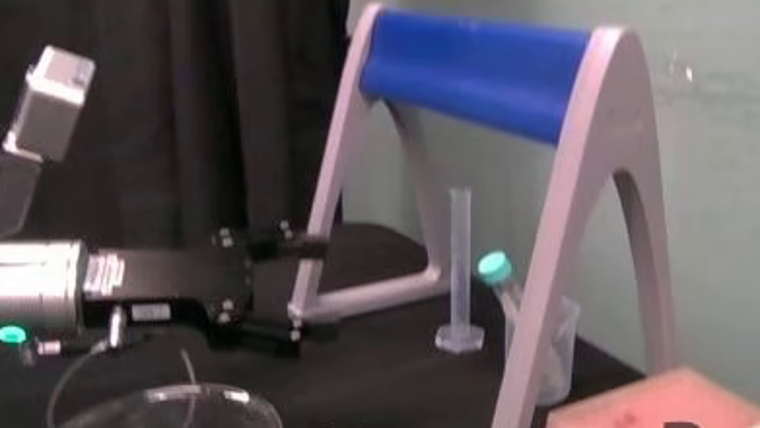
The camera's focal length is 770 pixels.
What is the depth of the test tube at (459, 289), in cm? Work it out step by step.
Actual span ≈ 13.6 cm
Opposite edges: (459, 189), (459, 353)
Span in pixels = 353 - 189 = 164 px
Distance = focal length * actual span / span in pixels = 770 * 13.6 / 164 = 63.9 cm
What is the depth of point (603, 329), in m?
1.014
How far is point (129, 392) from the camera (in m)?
0.565
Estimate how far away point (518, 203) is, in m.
1.146
